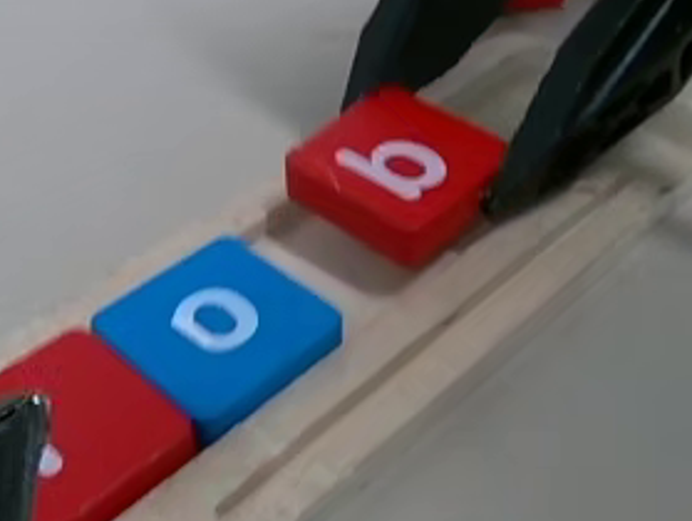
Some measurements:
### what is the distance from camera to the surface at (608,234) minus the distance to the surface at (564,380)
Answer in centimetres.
roughly 2.6 cm

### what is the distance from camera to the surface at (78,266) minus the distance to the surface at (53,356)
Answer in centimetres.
roughly 3.1 cm

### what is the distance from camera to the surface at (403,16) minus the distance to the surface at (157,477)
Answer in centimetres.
roughly 6.0 cm

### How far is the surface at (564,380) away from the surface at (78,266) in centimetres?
roughly 9.1 cm

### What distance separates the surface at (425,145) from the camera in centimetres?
roughly 18.4 cm

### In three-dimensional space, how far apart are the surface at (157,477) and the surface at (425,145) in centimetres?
roughly 8.1 cm

